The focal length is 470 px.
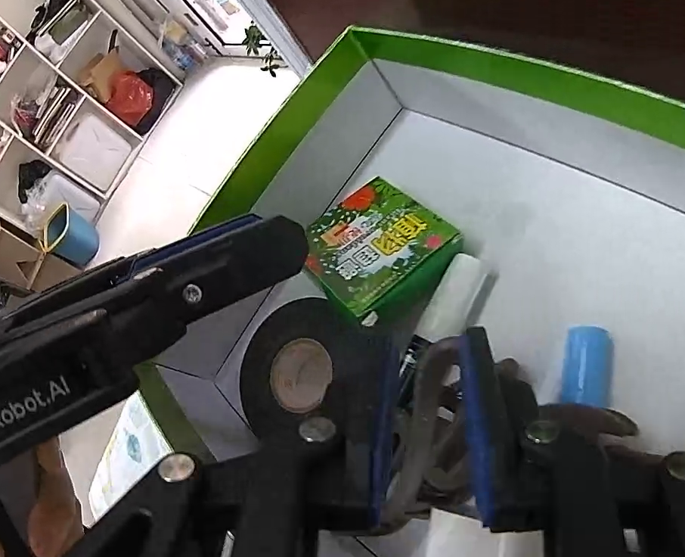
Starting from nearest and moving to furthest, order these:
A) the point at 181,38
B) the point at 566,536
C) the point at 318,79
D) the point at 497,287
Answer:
the point at 566,536 → the point at 497,287 → the point at 318,79 → the point at 181,38

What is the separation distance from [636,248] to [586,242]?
22 millimetres

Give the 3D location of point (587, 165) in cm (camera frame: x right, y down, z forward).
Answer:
(10.7, -4.9, 18.0)

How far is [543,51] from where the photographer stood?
0.21 m

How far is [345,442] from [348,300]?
110mm

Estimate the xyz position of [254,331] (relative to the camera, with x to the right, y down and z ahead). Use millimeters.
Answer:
(-48, 29, 247)

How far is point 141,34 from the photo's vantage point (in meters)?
1.79

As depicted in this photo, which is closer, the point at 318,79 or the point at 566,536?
the point at 566,536

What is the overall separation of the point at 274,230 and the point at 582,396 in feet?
0.40

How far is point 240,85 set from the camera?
5.507 feet

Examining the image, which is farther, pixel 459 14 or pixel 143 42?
pixel 143 42

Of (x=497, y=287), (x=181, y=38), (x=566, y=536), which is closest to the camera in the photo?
(x=566, y=536)

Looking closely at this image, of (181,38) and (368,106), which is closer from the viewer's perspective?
(368,106)

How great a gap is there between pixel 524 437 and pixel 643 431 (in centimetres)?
9.8

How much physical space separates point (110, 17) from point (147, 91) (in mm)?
406

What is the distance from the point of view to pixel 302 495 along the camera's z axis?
0.07 meters

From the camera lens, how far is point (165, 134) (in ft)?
6.18

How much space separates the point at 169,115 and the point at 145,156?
218 mm

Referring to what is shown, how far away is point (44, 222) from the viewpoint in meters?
1.79

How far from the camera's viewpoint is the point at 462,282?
183 millimetres

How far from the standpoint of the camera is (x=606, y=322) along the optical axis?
0.16 metres

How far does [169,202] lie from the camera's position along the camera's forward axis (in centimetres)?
164.1

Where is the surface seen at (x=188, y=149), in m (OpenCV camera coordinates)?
(-0.617, -0.480, 1.707)
